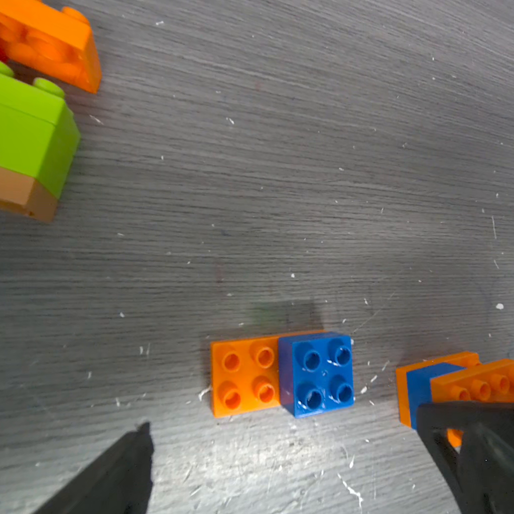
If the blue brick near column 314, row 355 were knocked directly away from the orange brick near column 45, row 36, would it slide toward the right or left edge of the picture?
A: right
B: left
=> A
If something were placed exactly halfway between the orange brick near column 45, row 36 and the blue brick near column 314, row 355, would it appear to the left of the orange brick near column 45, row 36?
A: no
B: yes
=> A
